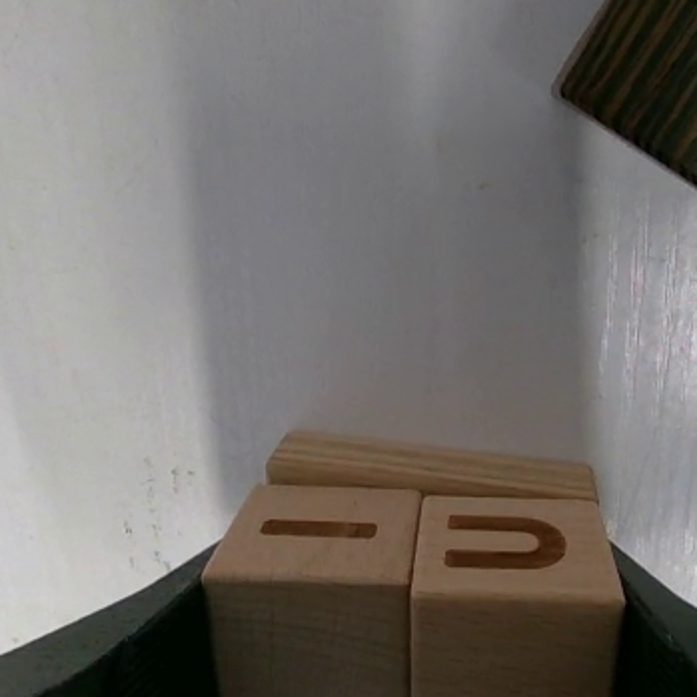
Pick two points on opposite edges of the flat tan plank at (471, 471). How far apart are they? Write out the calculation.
Real size ~ 5.9 cm
Edges: (271, 455), (593, 482)
Apparent size = sqrt((593 - 271)**2 + (482 - 455)**2) = 323 px
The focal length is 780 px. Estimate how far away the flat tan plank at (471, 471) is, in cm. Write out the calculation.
Distance from the camera = focal length * real size / apparent size = 780 * 5.9 / 323 = 14.2 cm
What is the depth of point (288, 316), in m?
0.140
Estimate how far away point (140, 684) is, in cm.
9.2
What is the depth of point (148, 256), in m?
0.138
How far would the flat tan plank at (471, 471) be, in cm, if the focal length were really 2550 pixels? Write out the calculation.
Distance from the camera = focal length * real size / apparent size = 2550 * 5.9 / 323 = 46.6 cm
